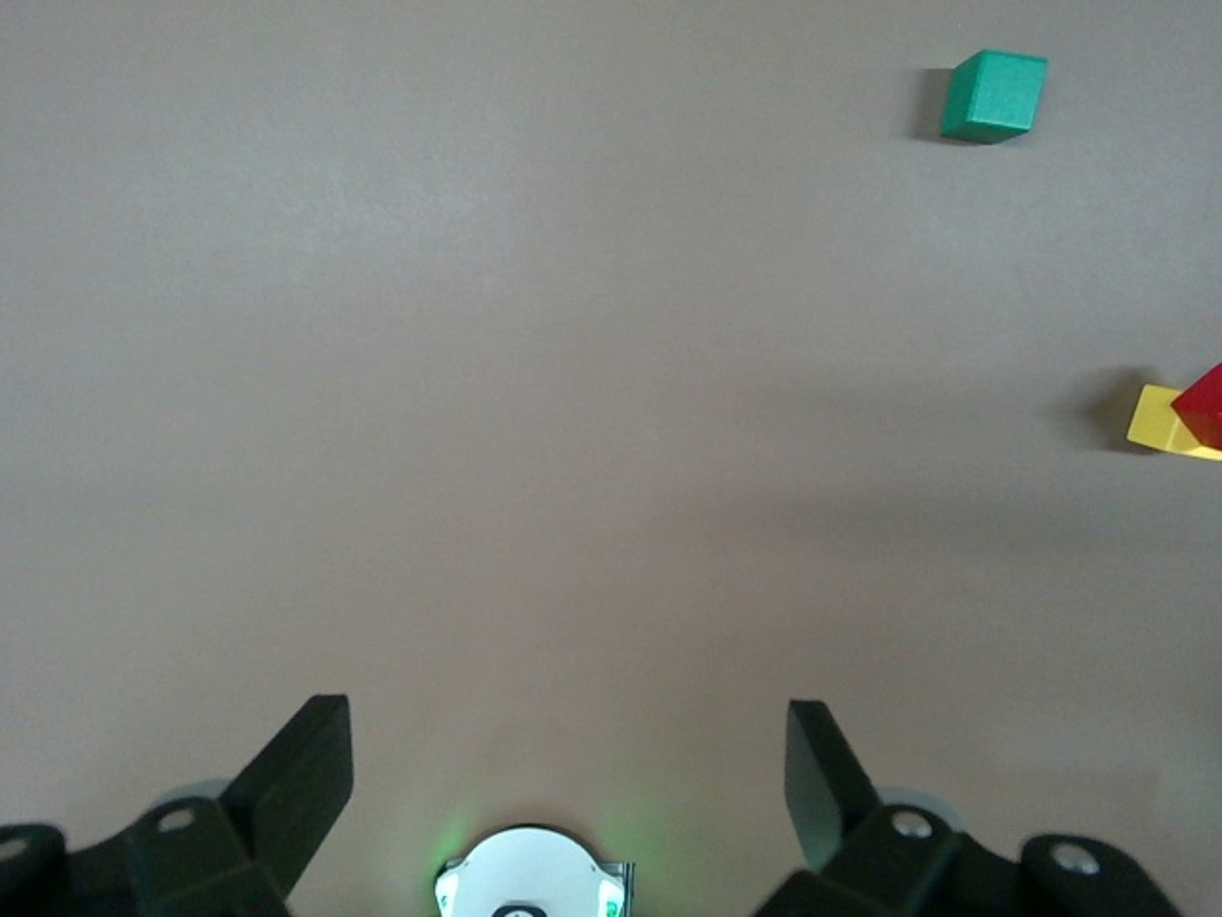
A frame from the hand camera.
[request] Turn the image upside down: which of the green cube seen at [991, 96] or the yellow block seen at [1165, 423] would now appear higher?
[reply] The yellow block.
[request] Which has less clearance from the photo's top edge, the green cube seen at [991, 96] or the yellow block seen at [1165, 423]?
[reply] The green cube.
